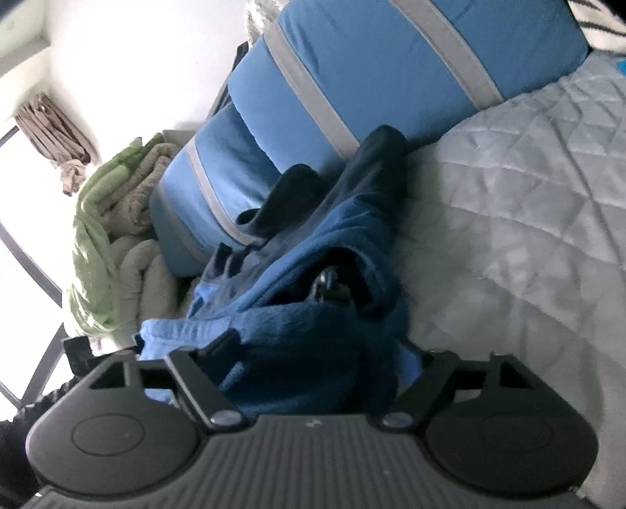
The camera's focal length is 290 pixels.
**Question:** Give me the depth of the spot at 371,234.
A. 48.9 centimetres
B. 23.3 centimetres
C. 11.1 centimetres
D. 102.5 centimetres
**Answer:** B

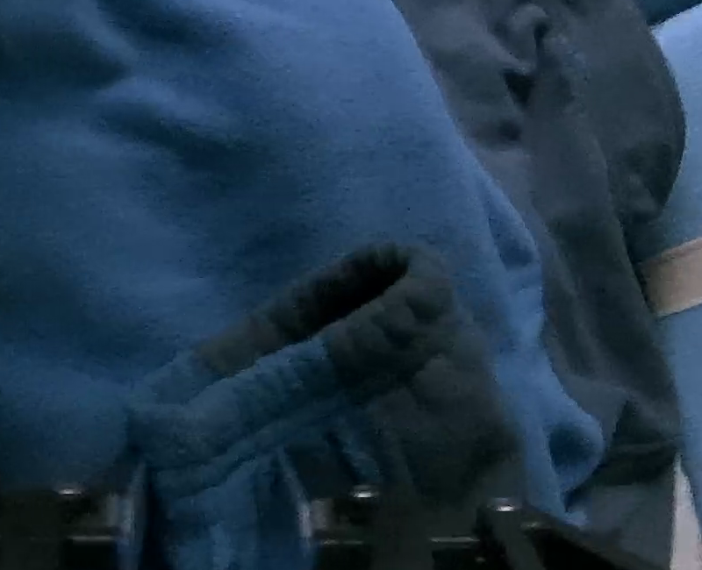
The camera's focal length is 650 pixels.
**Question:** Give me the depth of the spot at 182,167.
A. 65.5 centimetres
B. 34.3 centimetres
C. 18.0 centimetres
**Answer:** C

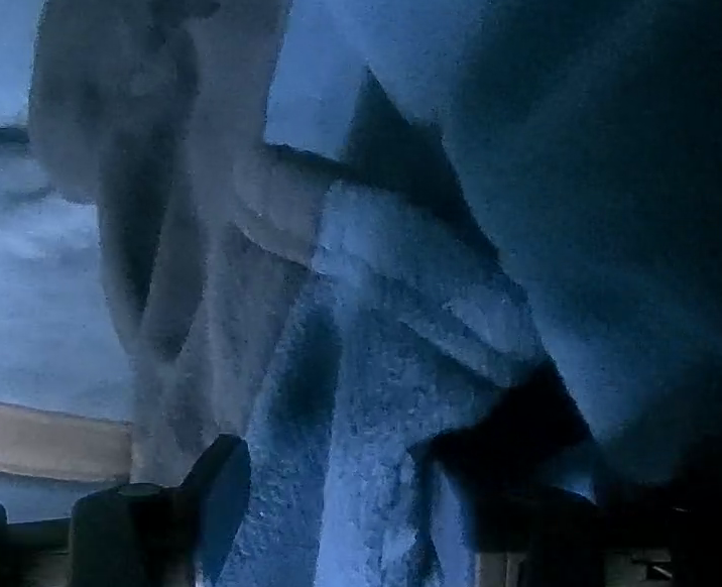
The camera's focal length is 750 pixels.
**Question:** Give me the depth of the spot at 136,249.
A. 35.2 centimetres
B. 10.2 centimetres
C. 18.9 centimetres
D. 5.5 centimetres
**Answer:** A

